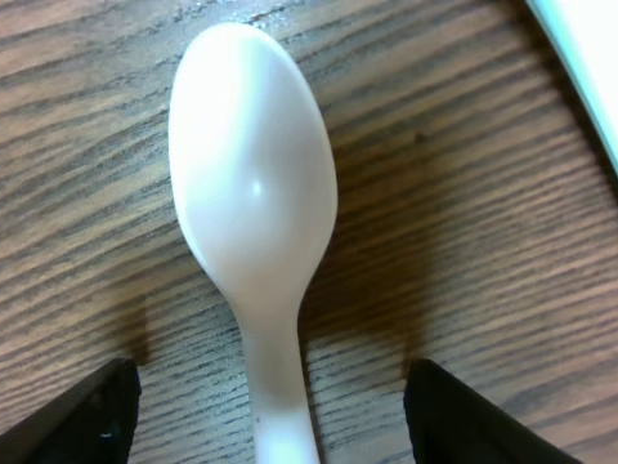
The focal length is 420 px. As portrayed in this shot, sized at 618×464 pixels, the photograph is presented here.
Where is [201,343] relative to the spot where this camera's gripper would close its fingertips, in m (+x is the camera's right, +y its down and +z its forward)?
(-0.016, -0.007, 0.005)

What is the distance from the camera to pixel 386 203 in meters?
0.09

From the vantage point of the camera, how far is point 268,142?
0.248 ft

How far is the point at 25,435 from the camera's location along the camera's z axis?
0.186ft

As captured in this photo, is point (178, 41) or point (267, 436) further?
point (267, 436)

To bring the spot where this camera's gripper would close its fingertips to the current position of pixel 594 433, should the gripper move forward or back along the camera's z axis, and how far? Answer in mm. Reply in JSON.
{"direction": "forward", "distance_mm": 18}

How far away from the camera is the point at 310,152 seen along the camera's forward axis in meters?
0.08

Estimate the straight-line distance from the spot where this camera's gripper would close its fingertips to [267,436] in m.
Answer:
0.02

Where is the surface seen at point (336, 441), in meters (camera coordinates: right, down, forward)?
(0.007, 0.054, 0.109)

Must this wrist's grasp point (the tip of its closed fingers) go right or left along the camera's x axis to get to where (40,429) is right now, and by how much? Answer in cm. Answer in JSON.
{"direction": "left", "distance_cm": 3.0}

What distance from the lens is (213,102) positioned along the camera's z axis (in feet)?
0.24

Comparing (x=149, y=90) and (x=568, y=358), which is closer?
(x=149, y=90)

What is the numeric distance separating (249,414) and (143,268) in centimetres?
4.6

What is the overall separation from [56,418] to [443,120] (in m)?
0.09

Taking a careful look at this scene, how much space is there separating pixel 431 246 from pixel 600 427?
6.6 centimetres

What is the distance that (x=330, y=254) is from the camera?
96 millimetres

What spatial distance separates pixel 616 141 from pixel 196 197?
81 millimetres

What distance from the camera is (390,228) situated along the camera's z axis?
3.76 inches

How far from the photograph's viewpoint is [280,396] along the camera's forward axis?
100mm

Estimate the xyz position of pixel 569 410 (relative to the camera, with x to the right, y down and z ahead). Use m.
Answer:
(0.064, 0.044, 0.111)

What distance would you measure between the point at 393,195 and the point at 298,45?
37 millimetres

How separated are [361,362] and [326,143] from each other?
5.4 cm

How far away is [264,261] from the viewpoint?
0.268ft

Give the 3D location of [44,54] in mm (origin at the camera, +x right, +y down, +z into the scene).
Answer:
(-55, -37, 81)

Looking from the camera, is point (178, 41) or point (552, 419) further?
point (552, 419)
